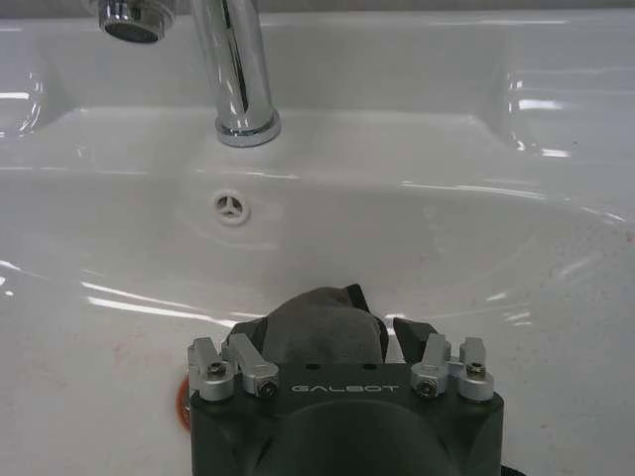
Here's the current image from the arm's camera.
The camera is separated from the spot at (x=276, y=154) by 281 millimeters.
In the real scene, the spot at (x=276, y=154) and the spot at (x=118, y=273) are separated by 160 millimeters, point to point.
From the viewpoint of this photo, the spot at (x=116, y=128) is 321 millimeters away.
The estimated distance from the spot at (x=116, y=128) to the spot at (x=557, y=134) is 337 millimeters.
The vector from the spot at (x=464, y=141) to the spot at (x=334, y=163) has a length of 98 millimeters.
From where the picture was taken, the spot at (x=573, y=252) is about 225 millimeters away.
